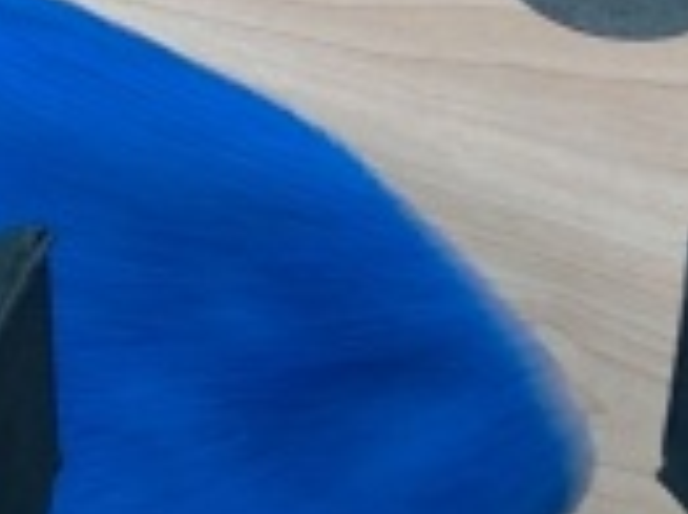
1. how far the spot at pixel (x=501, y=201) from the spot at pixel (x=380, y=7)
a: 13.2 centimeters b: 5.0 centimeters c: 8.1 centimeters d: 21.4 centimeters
b
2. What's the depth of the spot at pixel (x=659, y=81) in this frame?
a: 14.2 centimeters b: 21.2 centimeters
b
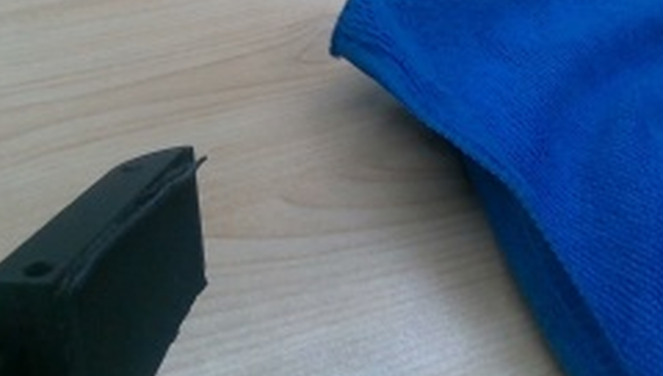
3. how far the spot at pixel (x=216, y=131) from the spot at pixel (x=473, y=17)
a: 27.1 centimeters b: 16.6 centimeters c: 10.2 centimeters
c
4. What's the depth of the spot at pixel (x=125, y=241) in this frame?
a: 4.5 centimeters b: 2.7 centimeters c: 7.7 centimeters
c
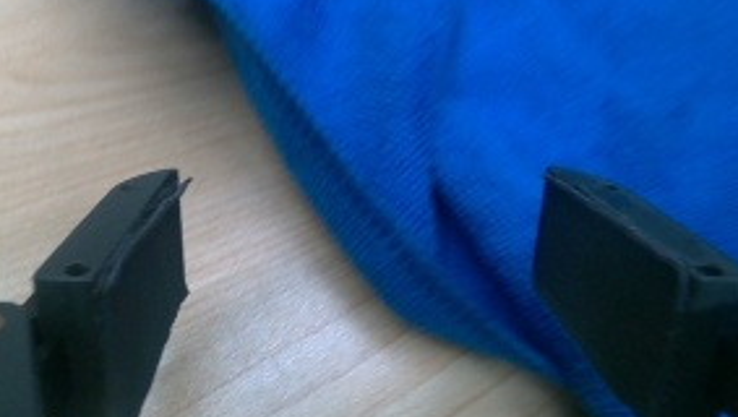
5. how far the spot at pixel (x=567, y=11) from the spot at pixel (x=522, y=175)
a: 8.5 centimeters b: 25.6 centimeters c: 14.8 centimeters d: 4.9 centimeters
a
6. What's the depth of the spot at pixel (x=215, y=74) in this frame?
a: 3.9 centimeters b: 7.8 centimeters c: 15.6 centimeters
c
